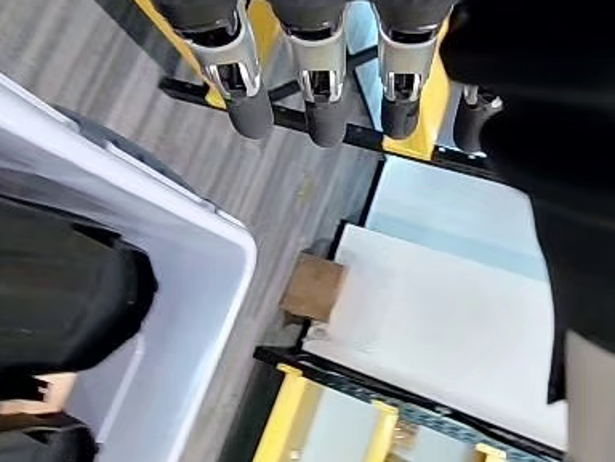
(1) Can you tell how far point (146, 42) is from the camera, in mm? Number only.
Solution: 912
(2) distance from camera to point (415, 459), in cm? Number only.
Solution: 156.0
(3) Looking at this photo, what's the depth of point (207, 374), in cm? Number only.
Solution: 52.8
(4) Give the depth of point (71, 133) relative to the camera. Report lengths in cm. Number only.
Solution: 28.2
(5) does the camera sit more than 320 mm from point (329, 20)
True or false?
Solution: false
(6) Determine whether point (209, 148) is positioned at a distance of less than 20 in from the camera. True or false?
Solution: false
